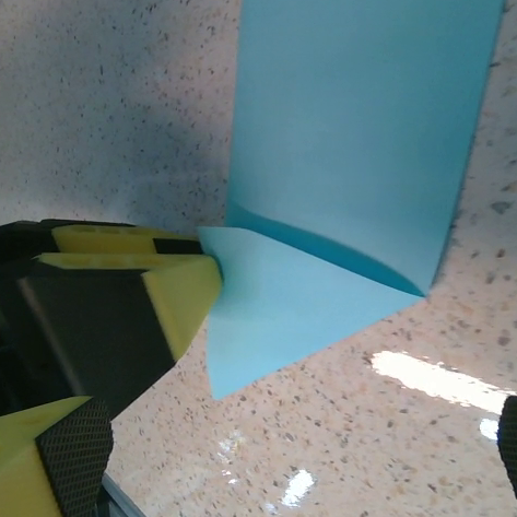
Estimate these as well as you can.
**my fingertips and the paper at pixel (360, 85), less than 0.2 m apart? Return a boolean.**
True

